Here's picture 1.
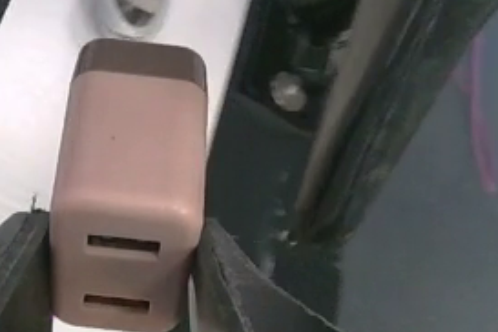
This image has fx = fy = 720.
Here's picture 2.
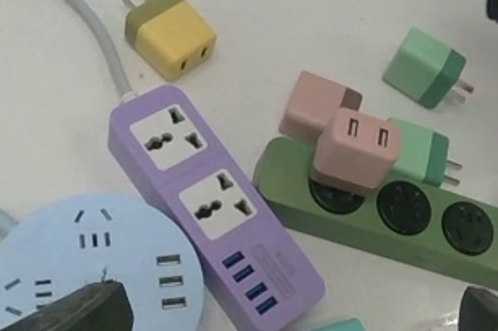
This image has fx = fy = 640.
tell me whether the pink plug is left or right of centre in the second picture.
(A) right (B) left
A
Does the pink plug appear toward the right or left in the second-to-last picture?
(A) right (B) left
B
